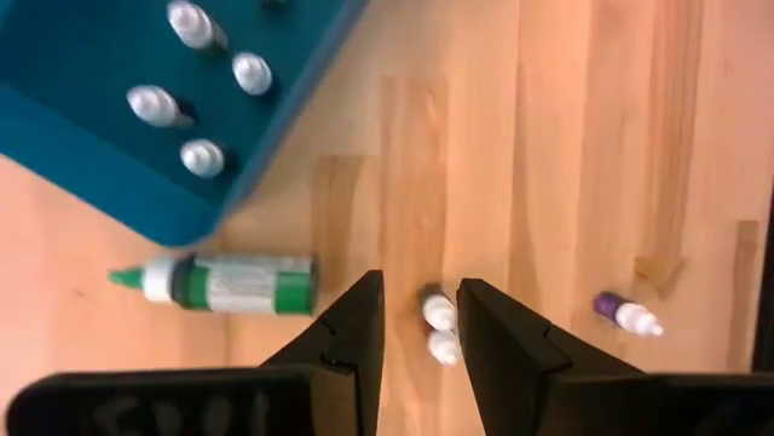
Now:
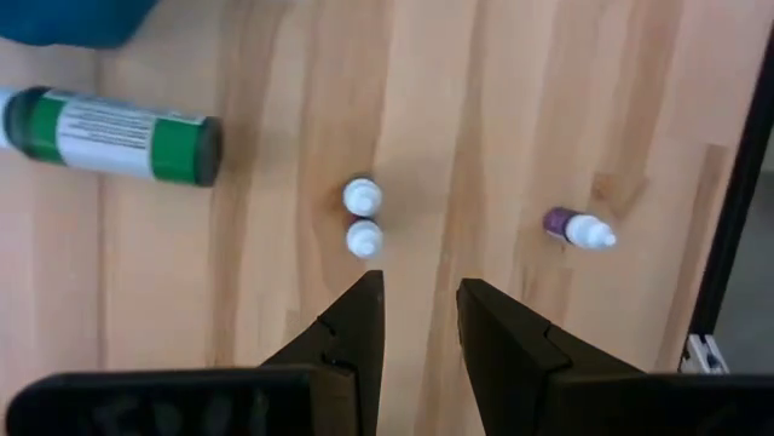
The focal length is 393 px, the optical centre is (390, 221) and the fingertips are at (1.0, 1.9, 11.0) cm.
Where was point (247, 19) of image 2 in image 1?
[332, 171]
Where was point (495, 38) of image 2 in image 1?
[533, 155]
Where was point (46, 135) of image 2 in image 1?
[200, 293]
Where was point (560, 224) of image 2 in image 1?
[609, 310]
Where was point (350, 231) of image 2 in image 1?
[432, 340]
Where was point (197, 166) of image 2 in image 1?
[308, 301]
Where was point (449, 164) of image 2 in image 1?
[505, 265]
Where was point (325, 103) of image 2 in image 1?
[398, 229]
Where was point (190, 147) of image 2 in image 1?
[303, 289]
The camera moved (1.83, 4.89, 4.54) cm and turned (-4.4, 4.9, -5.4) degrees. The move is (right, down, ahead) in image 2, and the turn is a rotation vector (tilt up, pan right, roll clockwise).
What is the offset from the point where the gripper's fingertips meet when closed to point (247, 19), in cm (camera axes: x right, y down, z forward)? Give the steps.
In image 1: (332, 171)
Lens distortion: small
With the camera's turn undone = (332, 171) rotated by (4.4, -4.9, 5.4) degrees = (303, 132)
Disparity in y = 132 − 19 = 113 px
Pixels from centre = 132 − 221 = -89 px
Depth = (focal length × move down − pixels from centre × move ahead) / disparity = (393 × 4.89 − (-89) × 4.54) / 113 = (1921.77 − (-404.06)) / 113 = 2325.83 / 113 = 20.6 cm
Right of the camera = (x − centre x) × depth / focal length = (247 − 390) × 20.6 / 393 = -7.5 cm
Down from the camera = (y − centre y) × depth / focal length = (19 − 221) × 20.6 / 393 = -10.6 cm
From the fingertips = (right, down, depth) − fingertips = (-7.5, -10.6, 20.6) − (1.0, 1.9, 11.0) = (-8.5, -12.5, 9.6) cm
Between the fingers? no
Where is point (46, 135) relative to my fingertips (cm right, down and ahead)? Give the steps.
In image 1: (200, 293)
Lens distortion: small
With the camera's turn undone = (200, 293) rotated by (4.4, -4.9, 5.4) degrees = (154, 244)
Disparity in y = 244 − 135 = 109 px
Pixels from centre = 244 − 221 = 23 px
Depth = (focal length × move down − pixels from centre × move ahead) / disparity = (393 × 4.89 − 23 × 4.54) / 109 = (1921.77 − 104.42) / 109 = 1817.35 / 109 = 16.7 cm
Right of the camera ≈ -14.8 cm
Down from the camera ≈ -3.7 cm
From the fingertips = (right, down, depth) − fingertips = (-14.8, -3.7, 16.7) − (1.0, 1.9, 11.0) = (-15.8, -5.6, 5.7) cm
Between the fingers? no
